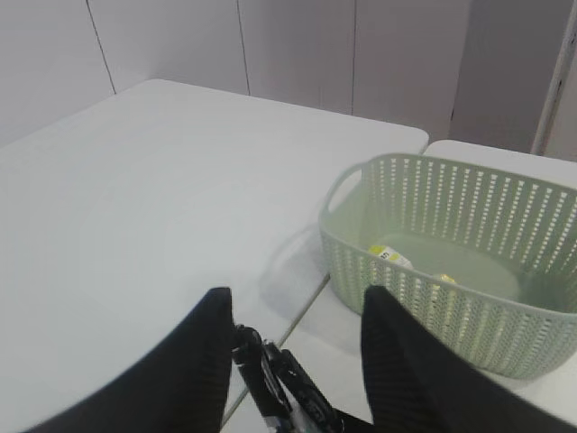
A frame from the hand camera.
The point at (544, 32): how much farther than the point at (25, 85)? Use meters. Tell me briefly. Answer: Around 0.481 metres, I think.
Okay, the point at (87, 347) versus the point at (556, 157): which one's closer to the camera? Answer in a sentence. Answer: The nearer one is the point at (87, 347).
